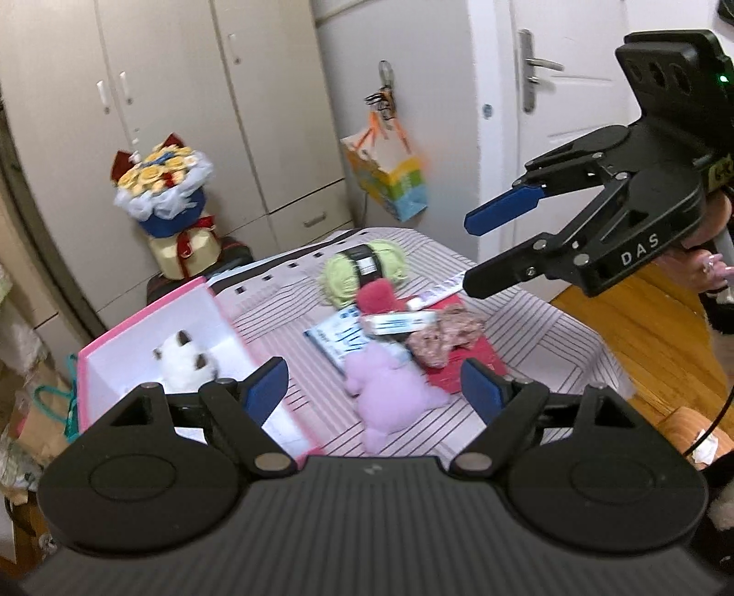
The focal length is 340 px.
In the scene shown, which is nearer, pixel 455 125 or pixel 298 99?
pixel 455 125

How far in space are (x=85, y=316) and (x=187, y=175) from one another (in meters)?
0.648

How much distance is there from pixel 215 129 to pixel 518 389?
109.0 cm

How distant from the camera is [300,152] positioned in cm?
113.5

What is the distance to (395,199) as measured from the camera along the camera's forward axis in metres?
0.913

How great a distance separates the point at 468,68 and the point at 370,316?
1.978 feet

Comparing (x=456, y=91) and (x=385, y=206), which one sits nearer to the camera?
(x=456, y=91)

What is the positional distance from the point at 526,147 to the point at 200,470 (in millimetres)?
950

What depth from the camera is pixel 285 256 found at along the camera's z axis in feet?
2.148

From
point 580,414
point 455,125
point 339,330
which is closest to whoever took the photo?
point 580,414

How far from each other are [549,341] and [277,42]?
3.699 ft

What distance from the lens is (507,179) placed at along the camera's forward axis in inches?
32.10

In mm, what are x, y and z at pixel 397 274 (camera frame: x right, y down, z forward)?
(39, -12, 484)

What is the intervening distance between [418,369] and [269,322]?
0.231 m

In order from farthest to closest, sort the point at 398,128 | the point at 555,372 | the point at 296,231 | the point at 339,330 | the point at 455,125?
1. the point at 296,231
2. the point at 398,128
3. the point at 455,125
4. the point at 339,330
5. the point at 555,372

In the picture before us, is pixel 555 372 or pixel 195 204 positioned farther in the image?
pixel 195 204

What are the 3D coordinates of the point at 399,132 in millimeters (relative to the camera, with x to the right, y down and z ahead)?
(81, -418, 890)

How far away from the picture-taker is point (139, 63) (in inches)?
25.74

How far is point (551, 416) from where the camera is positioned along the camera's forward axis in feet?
0.297

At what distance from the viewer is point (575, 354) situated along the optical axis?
365 millimetres

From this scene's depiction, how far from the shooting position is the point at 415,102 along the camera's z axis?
820 mm

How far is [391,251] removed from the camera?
19.00 inches

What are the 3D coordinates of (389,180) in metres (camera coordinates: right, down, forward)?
(0.050, -0.263, 0.857)
